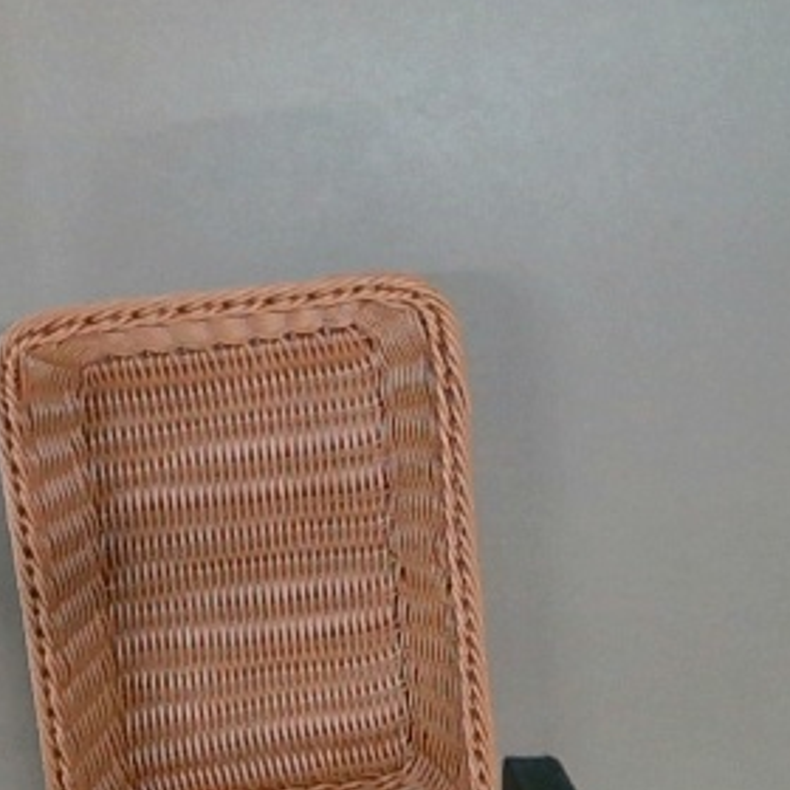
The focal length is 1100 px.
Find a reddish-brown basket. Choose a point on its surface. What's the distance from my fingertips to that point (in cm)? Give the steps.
Where the fingertips would meet: at (183, 780), depth ≈ 16.4 cm
Reddish-brown basket: at (238, 497), depth ≈ 63.0 cm
Forward = object depth − fingertip depth = 63.0 − 16.4 = 46.6 cm
Right of the fingertips ≈ 0.1 cm
Down from the fingertips ≈ 0.7 cm
Straight-line distance = √(forward² + right² + down²) = √(46.6² + 0.1² + 0.7²) = 46.6 cm
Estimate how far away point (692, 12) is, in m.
0.59
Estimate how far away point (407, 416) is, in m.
0.60
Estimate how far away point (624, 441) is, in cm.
62.6
